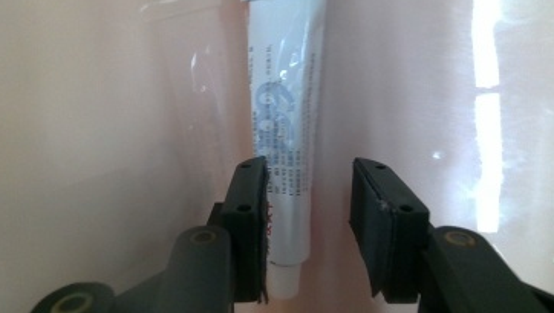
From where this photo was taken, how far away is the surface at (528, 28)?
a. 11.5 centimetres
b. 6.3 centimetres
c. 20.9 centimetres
a

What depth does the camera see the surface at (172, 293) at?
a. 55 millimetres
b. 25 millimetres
a

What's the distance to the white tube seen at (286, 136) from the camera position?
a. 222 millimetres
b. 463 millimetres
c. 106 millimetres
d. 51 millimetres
c

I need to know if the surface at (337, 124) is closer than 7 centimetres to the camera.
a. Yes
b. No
b

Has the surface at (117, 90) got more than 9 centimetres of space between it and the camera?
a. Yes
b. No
a

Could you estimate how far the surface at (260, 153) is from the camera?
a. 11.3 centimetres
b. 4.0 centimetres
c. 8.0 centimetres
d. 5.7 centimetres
a

